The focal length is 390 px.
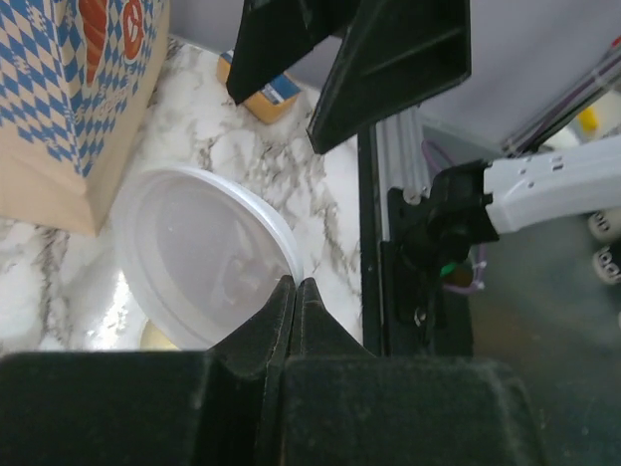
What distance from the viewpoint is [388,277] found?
0.48 meters

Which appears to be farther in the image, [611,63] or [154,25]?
[611,63]

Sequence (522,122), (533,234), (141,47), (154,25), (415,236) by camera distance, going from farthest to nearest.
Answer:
1. (522,122)
2. (533,234)
3. (415,236)
4. (154,25)
5. (141,47)

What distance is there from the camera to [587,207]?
350 mm

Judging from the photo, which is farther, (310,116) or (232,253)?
(310,116)

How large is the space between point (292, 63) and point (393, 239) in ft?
1.03

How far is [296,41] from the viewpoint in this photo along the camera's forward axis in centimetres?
24.3

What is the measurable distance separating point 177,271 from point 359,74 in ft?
0.38

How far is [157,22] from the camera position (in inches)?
14.83

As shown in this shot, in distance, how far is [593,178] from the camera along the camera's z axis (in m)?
0.33

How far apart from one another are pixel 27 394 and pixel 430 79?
19.0 cm

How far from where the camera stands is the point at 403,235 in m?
0.51

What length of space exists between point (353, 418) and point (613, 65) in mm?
754

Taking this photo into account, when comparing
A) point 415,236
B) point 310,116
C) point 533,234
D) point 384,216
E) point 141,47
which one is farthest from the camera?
point 533,234

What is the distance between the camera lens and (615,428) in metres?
0.52

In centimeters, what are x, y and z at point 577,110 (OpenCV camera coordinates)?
(44.1, -20.3, 63.3)

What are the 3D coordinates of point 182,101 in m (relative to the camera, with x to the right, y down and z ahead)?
(-0.161, -0.166, 0.493)

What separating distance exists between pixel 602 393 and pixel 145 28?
716 millimetres

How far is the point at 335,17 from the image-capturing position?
0.24 m

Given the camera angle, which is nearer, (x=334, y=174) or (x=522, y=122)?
(x=334, y=174)

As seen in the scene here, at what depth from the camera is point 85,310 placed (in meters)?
0.34

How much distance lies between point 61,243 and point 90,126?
14.6cm

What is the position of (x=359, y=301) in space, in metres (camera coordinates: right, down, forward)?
(0.058, 0.081, 0.460)
